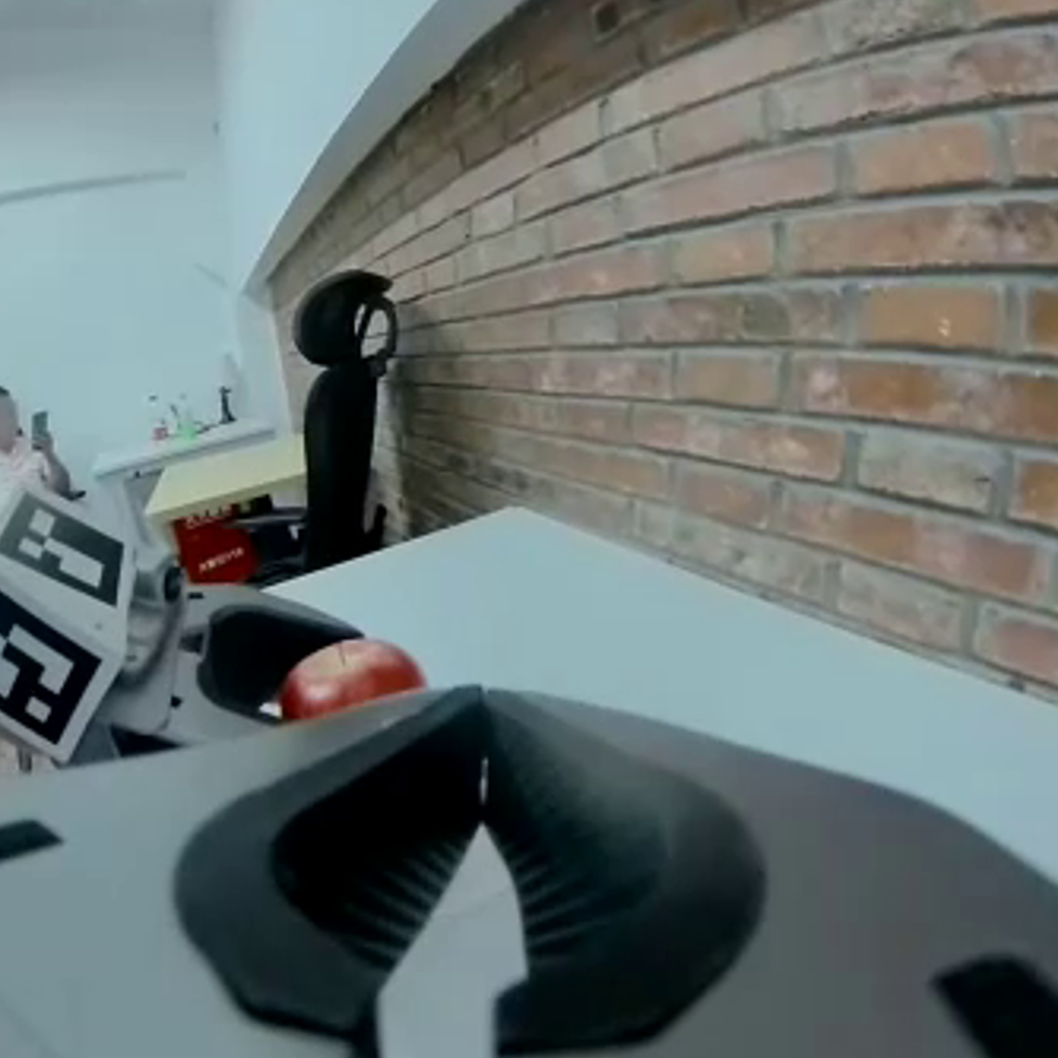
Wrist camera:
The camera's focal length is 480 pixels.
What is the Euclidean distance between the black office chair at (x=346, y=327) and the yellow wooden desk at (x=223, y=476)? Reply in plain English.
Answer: Approximately 766 mm.
